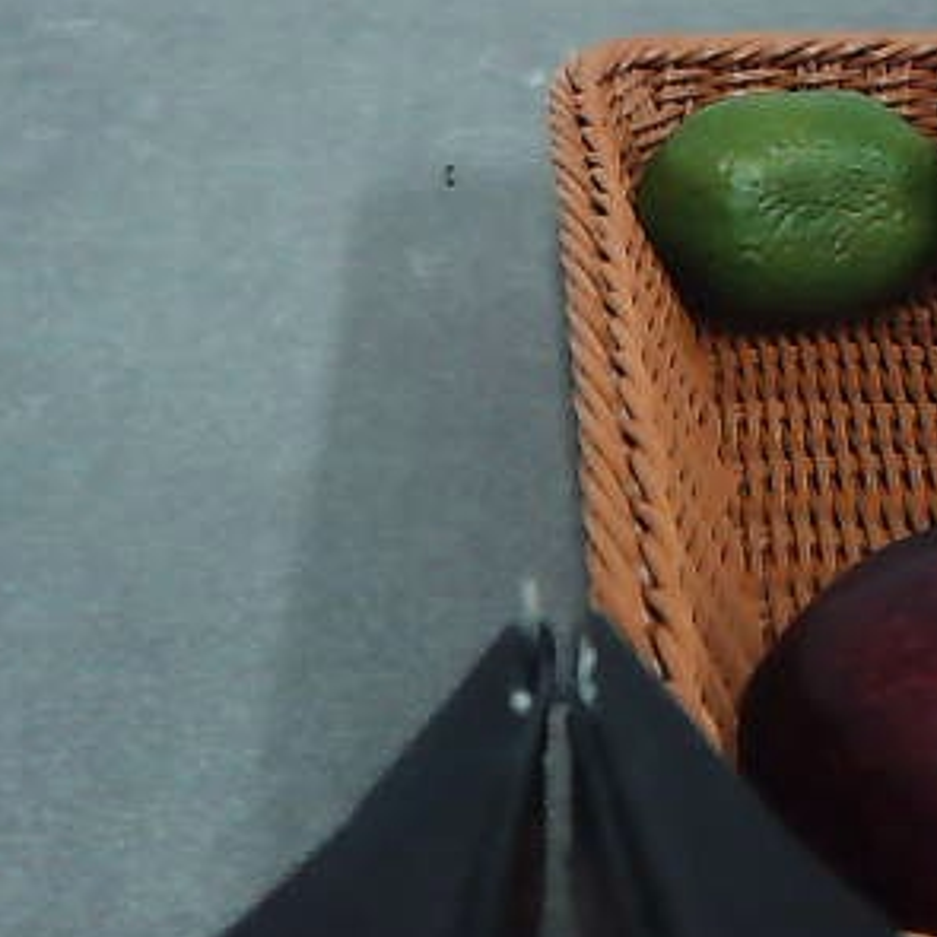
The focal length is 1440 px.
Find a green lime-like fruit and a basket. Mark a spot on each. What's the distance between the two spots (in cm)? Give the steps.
Green lime-like fruit: pixel (789, 204), depth: about 34.5 cm
Basket: pixel (754, 462), depth: about 32.6 cm
Difference in the image plane: about 6.1 cm
Depth difference = 34.5 - 32.6 = 1.9 cm
Total distance = sqrt(difference in the image plane^2 + depth difference^2) = sqrt(6.1^2 + 1.9^2) = 6.4 cm
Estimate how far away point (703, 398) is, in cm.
33.6
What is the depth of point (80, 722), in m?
0.275
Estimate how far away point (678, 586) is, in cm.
21.8
